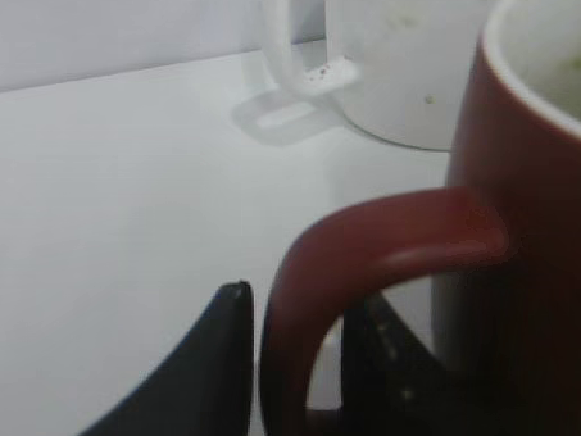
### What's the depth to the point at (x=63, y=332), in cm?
16.3 centimetres.

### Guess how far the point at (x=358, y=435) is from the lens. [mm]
103 millimetres.

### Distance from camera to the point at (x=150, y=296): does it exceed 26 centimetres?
No.

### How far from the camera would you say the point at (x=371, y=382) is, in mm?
91 millimetres.

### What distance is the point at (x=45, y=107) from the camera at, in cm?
26.0 centimetres.

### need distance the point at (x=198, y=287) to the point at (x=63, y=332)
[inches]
1.4 inches.

